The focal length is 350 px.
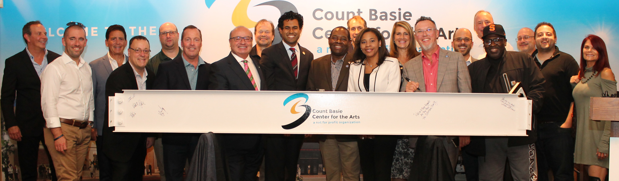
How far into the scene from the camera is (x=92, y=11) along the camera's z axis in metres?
4.87

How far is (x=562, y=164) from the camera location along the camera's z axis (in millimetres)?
3615

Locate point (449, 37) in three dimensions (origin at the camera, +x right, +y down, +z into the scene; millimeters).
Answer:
(1939, -740, 4805)

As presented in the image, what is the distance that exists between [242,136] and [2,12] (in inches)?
164

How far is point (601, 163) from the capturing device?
3.52 meters

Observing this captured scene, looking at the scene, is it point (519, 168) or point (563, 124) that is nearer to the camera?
point (519, 168)

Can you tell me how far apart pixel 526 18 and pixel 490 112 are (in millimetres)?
2976

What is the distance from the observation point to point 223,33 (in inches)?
192

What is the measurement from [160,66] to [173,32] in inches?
48.8

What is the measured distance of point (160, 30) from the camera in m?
4.57

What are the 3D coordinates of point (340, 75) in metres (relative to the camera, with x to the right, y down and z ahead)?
(0.30, -0.14, 3.35)

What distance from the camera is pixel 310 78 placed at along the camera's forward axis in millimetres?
3488

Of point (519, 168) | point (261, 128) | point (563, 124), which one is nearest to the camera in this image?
point (261, 128)

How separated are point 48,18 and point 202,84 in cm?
307

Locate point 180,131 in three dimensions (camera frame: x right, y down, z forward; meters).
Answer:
(-0.98, 0.31, 2.63)

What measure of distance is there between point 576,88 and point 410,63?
6.20ft

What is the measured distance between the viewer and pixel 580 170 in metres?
4.59

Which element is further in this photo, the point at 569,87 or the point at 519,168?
the point at 569,87

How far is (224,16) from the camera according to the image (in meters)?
4.87

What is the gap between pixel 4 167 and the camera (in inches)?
186

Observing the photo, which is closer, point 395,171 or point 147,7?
point 395,171

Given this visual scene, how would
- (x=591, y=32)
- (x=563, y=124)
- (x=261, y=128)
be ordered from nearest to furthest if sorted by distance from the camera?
(x=261, y=128), (x=563, y=124), (x=591, y=32)

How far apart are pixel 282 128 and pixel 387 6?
2.92 m
